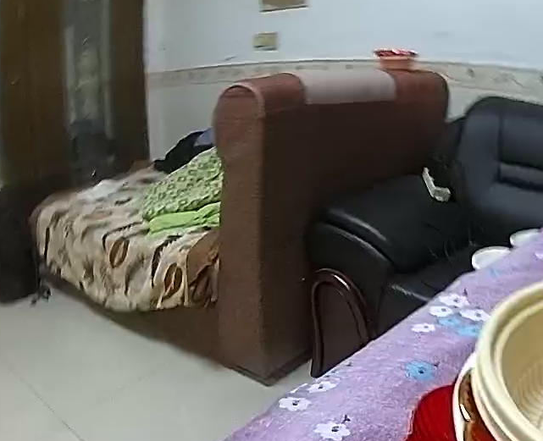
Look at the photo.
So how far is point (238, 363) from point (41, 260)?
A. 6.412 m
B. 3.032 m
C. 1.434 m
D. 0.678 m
C. 1.434 m
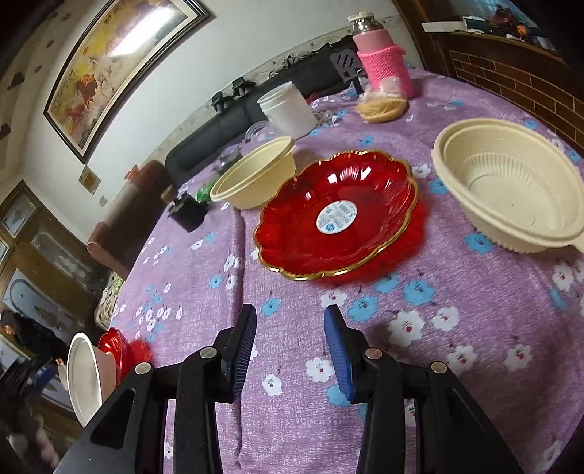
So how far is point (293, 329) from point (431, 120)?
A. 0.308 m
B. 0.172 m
A. 0.308 m
